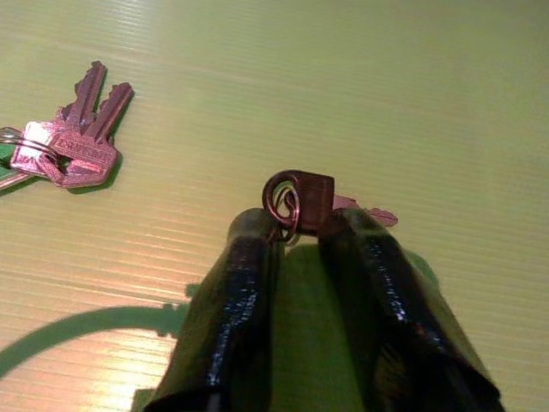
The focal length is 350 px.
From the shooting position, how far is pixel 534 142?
0.14 meters

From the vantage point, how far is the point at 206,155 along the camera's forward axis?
0.386ft

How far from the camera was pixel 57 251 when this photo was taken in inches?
3.90

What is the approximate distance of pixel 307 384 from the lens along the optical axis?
7.9 cm

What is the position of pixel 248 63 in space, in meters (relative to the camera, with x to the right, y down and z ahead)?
(-0.012, -0.057, 0.139)

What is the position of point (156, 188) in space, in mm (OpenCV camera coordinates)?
(-39, -6, 111)

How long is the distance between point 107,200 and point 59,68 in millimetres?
60

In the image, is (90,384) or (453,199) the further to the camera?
(453,199)

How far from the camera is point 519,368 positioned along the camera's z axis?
0.10 m

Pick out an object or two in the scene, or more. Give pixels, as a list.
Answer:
- ring [313,196]

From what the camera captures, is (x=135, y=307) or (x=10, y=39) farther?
(x=10, y=39)

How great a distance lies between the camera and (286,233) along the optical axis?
116 mm

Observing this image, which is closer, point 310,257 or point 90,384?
point 90,384

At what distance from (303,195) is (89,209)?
0.07 m

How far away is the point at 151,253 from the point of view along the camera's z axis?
4.03 inches

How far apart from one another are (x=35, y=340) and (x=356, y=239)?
8.6 cm

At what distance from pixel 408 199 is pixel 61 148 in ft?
0.38

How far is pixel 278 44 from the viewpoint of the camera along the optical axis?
147 millimetres
